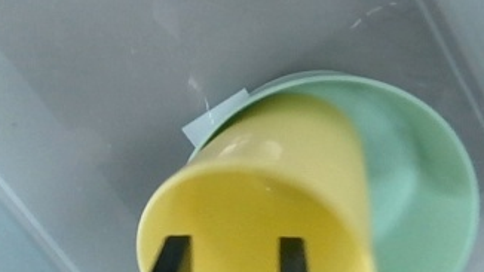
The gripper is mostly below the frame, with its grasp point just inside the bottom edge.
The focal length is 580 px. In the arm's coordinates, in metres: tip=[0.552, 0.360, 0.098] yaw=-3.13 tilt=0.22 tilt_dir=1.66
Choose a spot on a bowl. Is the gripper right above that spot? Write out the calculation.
Bowl: at (432, 202)
Where the gripper would land: (243, 119)
Offset right in the picture ≈ 0.084 m
Offset up in the picture ≈ -0.032 m
Picture right, in the arm's axes = (cos(yaw), sin(yaw)) = (cos(-3.13), sin(-3.13)) = (-1.000, -0.012)
Picture up, in the arm's axes = (-sin(yaw), cos(yaw)) = (0.012, -1.000)
Move = offset right · picture right + offset up · picture up = 0.084 · (-1.000, -0.012) + (-0.032) · (0.012, -1.000) = (-0.084, 0.031) m
New position = tip + move = (0.552, 0.360) + (-0.084, 0.031) = (0.468, 0.391) m
Distance to move = √((-0.084)² + 0.031²) = 0.090 m
Lined up (within 0.02 m)? 0.090 ≥ 0.02, so no
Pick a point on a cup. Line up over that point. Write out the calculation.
Cup: at (266, 202)
Where the gripper would land: (243, 119)
Offset right in the picture ≈ 0.010 m
Offset up in the picture ≈ -0.032 m
Picture right, in the arm's axes = (cos(yaw), sin(yaw)) = (cos(-3.13), sin(-3.13)) = (-1.000, -0.012)
Picture up, in the arm's axes = (-sin(yaw), cos(yaw)) = (0.012, -1.000)
Move = offset right · picture right + offset up · picture up = 0.010 · (-1.000, -0.012) + (-0.032) · (0.012, -1.000) = (-0.010, 0.032) m
New position = tip + move = (0.552, 0.360) + (-0.010, 0.032) = (0.542, 0.392) m
Distance to move = √((-0.010)² + 0.032²) = 0.034 m
Lined up already (within 0.02 m)? 0.034 ≥ 0.02, so no
